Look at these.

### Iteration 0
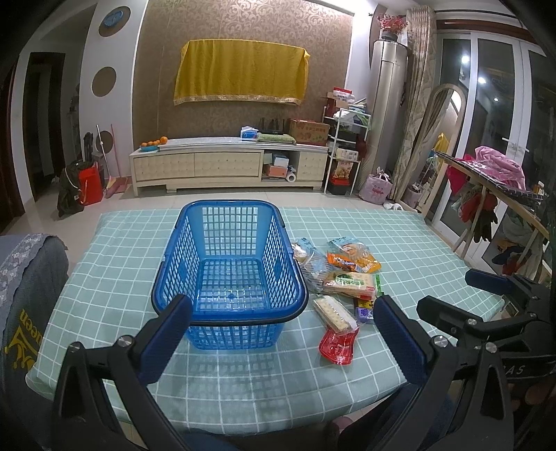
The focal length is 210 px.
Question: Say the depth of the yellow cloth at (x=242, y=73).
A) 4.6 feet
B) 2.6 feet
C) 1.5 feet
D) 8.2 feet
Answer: A) 4.6 feet

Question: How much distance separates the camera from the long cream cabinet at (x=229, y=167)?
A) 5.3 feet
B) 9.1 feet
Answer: A) 5.3 feet

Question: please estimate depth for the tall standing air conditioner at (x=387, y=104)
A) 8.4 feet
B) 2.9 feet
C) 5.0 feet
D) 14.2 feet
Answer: C) 5.0 feet


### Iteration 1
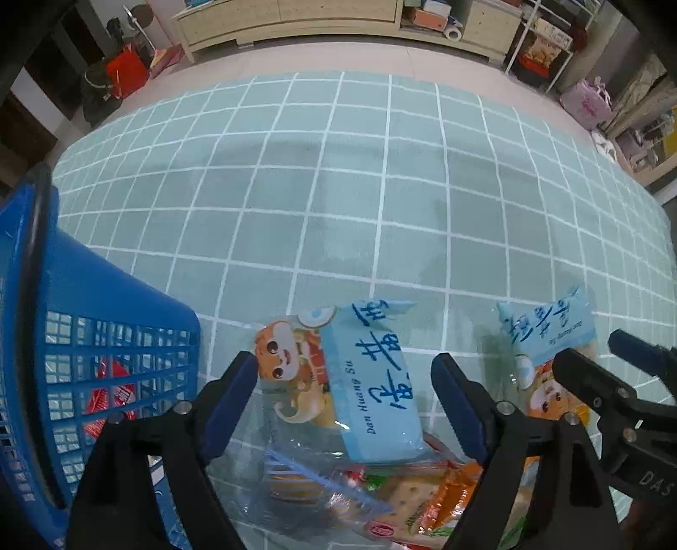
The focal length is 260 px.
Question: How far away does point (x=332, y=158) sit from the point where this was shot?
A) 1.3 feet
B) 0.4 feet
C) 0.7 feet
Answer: C) 0.7 feet


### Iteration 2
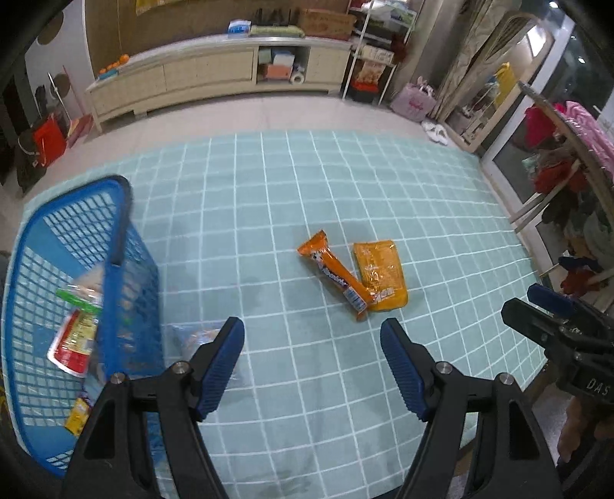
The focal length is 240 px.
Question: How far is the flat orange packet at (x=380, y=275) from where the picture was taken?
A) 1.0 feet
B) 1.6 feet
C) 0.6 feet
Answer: A) 1.0 feet

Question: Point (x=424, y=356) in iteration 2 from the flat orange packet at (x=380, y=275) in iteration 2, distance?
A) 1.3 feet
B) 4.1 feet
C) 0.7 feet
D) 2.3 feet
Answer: C) 0.7 feet

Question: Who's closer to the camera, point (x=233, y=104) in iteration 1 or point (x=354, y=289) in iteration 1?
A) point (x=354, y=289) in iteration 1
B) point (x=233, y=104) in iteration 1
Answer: A) point (x=354, y=289) in iteration 1

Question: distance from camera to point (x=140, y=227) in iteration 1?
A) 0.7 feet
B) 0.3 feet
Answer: A) 0.7 feet

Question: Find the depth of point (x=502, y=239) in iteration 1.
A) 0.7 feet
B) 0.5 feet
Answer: A) 0.7 feet

